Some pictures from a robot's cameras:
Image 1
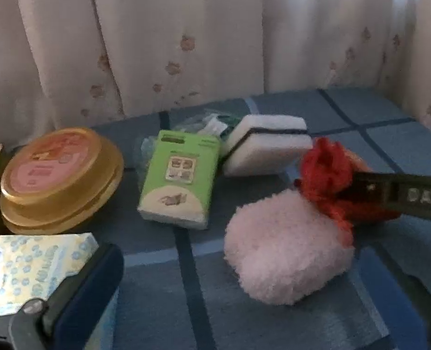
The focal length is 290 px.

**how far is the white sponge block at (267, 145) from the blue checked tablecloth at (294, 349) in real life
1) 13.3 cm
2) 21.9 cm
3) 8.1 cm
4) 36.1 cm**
1)

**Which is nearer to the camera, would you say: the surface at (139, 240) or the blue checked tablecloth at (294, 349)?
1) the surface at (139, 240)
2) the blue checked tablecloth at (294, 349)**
2)

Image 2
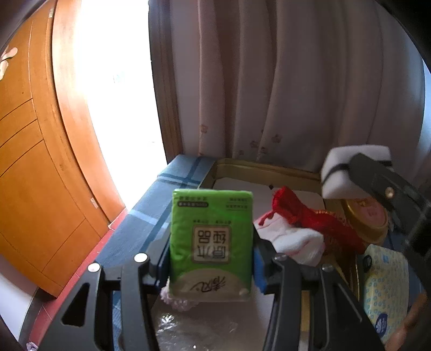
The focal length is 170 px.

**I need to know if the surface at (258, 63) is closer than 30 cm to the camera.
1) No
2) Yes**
2)

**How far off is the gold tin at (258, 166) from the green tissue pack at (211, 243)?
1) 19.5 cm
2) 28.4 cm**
1)

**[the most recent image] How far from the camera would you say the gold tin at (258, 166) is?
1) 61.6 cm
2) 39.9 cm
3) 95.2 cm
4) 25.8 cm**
4)

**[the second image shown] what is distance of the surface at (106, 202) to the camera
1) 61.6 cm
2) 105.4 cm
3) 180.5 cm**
2)

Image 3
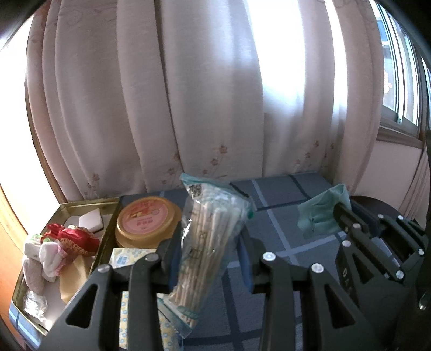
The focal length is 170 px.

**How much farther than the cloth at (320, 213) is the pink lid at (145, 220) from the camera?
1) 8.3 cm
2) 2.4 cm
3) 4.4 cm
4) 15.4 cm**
1)

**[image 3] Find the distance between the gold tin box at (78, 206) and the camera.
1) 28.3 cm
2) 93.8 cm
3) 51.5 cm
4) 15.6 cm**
1)

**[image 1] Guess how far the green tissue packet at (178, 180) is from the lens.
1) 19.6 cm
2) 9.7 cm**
1)

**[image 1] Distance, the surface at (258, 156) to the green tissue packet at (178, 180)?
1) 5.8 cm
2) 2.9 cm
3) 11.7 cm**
1)

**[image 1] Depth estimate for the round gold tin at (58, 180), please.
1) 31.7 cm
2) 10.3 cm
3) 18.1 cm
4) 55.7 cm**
3)

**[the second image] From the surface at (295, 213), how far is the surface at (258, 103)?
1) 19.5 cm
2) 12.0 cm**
1)

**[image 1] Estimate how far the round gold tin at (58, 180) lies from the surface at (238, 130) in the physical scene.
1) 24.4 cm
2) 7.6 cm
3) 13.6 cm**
3)

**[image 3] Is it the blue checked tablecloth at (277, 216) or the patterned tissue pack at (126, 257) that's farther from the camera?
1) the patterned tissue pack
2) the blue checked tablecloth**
2)

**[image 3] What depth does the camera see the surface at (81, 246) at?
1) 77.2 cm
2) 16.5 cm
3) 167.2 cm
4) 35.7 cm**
2)

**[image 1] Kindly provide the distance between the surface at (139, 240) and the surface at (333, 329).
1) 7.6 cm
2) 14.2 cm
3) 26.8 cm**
2)

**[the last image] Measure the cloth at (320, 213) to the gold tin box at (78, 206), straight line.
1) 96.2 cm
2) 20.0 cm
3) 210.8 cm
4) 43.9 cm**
4)

